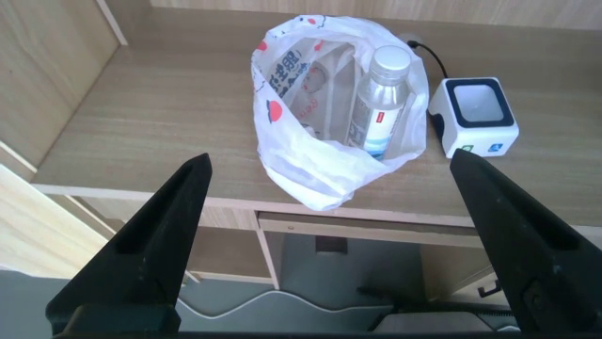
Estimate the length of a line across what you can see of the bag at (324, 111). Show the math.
True size ≈ 25.7 cm
Opposite edges: (254, 116), (426, 106)
Apparent size = √((426 - 254)² + (116 - 106)²) = 172 px
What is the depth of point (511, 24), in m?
0.677
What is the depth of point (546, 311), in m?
0.078
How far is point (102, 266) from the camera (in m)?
0.077
